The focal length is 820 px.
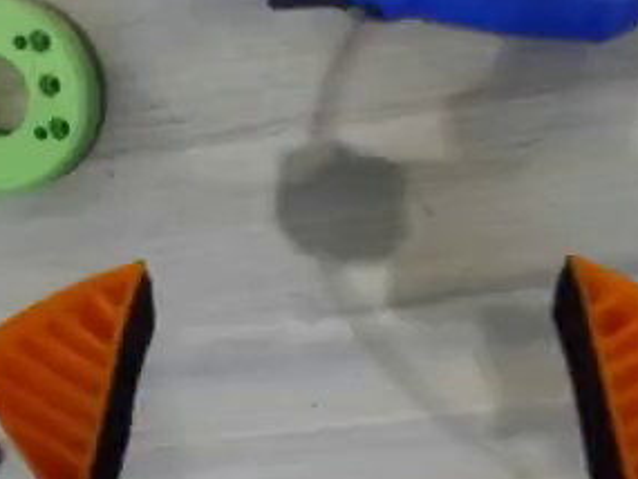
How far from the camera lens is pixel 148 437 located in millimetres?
414

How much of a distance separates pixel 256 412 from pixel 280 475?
3.5cm

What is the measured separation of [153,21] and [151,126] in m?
0.047

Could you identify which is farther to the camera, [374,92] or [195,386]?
[195,386]

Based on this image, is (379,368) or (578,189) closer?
(578,189)

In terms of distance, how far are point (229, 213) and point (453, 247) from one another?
0.345 ft

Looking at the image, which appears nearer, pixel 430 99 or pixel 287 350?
pixel 430 99

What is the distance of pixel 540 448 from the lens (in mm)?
391

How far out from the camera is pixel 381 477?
404 millimetres

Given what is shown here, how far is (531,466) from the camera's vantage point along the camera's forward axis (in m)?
0.393

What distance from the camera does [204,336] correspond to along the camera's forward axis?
15.73 inches

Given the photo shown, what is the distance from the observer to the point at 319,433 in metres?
0.403

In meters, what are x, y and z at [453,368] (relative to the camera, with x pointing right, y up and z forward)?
(0.064, -0.061, 0.388)

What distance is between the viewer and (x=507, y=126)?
1.187 ft

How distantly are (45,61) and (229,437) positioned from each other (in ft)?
0.648

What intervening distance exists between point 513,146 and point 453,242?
5.1 centimetres

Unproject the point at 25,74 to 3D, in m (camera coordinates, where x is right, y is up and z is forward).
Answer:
(-0.128, 0.072, 0.361)

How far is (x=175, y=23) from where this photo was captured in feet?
1.215

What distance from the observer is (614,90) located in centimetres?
35.3

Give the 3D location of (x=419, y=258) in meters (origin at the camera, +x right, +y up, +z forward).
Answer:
(0.047, -0.009, 0.378)

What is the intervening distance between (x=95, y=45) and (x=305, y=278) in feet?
0.472
